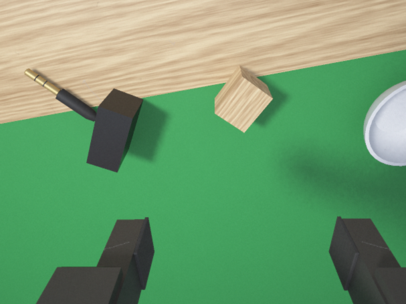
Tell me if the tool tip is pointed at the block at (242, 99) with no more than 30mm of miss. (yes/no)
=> yes
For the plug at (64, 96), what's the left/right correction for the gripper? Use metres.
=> Centering the tool tip on the plug at (64, 96) calls for a sideways translation of 0.143m to the left.
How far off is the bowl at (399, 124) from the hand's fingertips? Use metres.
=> From the fingertips, the distance to the bowl at (399, 124) comes to 0.229m.
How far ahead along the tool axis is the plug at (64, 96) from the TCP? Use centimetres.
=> Looking down the gripper's axis, the fingertips are behind the plug at (64, 96) by 15.3cm.
